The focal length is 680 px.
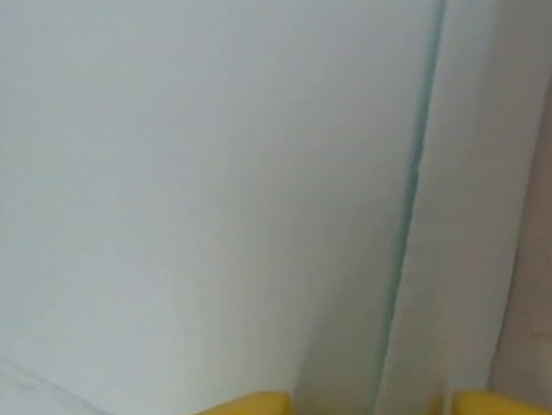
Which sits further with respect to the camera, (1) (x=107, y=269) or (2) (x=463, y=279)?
(1) (x=107, y=269)

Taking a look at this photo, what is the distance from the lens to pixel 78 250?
12.0 centimetres

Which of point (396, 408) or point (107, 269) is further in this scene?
point (107, 269)

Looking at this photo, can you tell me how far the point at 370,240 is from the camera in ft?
0.28

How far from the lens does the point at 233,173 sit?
98mm

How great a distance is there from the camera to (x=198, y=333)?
105mm

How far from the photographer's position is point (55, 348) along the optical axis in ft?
0.42

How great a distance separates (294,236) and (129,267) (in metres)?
0.03

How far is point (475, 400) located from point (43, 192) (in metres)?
0.08

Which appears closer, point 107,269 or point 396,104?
point 396,104

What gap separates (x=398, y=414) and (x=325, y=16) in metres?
0.05

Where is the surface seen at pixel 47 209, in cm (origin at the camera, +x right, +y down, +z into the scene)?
(-4.0, 0.0, 12.4)

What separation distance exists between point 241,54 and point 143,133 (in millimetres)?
23

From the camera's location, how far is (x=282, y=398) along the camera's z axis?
0.09m

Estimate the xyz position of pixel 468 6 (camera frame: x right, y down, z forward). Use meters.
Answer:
(0.022, -0.023, 0.075)

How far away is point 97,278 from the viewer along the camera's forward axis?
118 mm

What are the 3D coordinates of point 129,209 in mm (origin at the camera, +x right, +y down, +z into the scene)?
(-23, 0, 111)

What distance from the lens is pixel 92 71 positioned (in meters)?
0.11

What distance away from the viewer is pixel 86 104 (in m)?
0.11

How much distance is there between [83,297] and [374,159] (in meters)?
0.06

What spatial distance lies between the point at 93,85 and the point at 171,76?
17 millimetres
